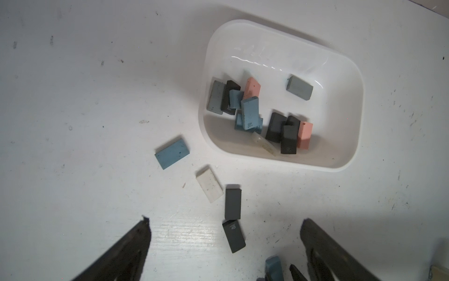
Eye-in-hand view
<question>If the pink eraser at (304, 133) stays put, which way does the blue eraser at (172, 153) go to reach it, right or left?
(1) right
(2) left</question>
<answer>1</answer>
<question>Which side of the image would the plain white eraser at (206, 179) move toward on its way to the pink eraser at (304, 133), the left or the right?
(1) left
(2) right</question>
<answer>2</answer>
<question>To bring the pink eraser at (304, 133) over to the plain white eraser at (206, 179), does the robot need to move it down or up in the image?
(1) up
(2) down</question>
<answer>2</answer>
